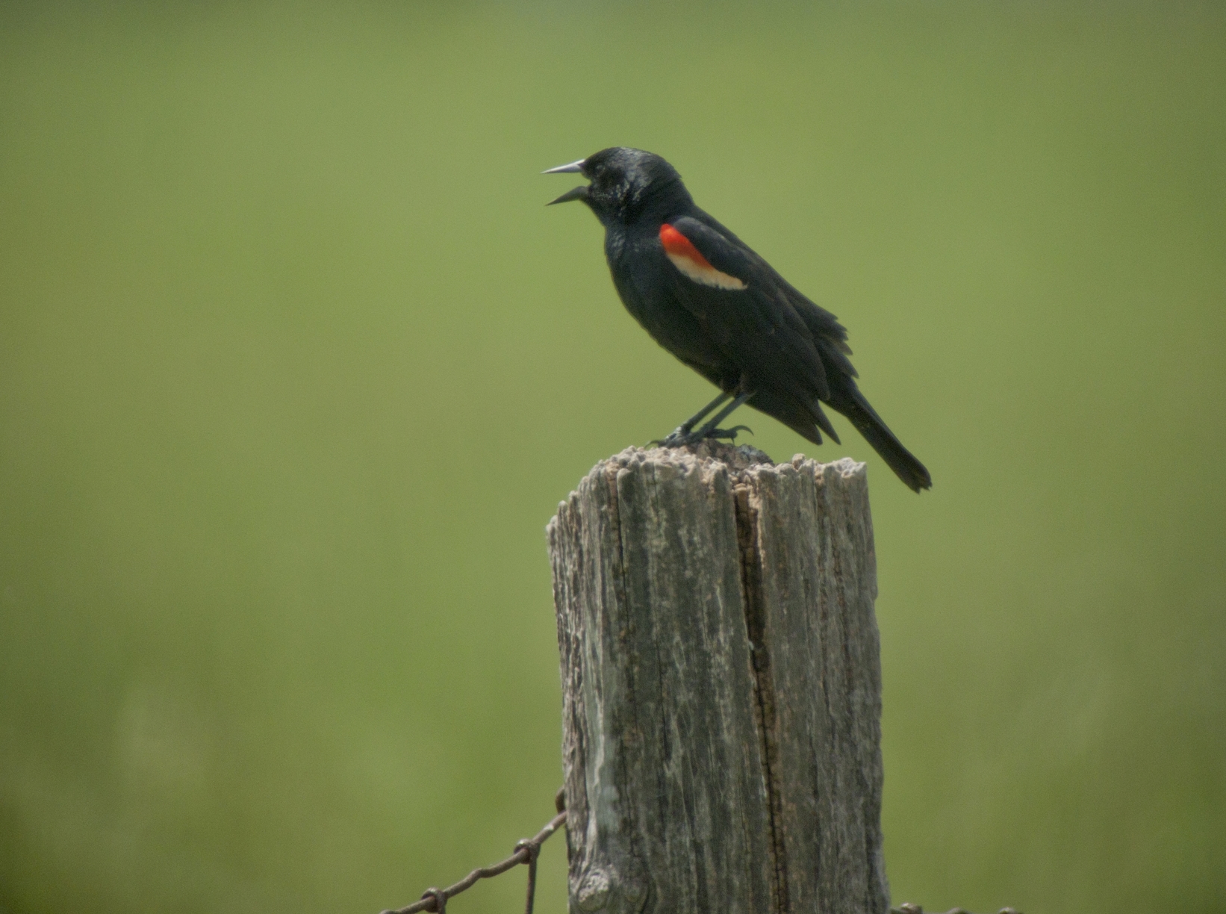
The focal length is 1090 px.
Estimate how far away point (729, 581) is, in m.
0.280
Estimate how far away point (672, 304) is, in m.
0.465
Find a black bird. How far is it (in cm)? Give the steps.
Location: (725, 308)
Edges: (578, 164), (912, 488)
Size in pixels = √((912 - 578)² + (488 - 164)²) = 465 px
Real size ≈ 20.0 cm
Depth = focal length × real size / size in pixels = 1090 × 20.0 / 465 = 46.9 cm
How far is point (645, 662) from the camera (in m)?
0.277
